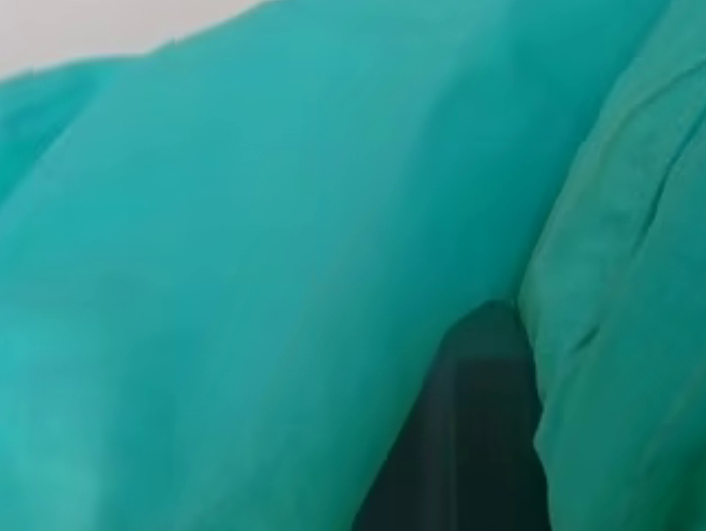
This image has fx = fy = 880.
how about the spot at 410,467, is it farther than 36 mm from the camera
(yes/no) yes
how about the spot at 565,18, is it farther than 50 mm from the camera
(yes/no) yes
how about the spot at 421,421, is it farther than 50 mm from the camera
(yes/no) yes
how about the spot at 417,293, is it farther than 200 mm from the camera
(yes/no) no
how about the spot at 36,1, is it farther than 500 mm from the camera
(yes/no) no
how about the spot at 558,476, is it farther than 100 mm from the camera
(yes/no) no
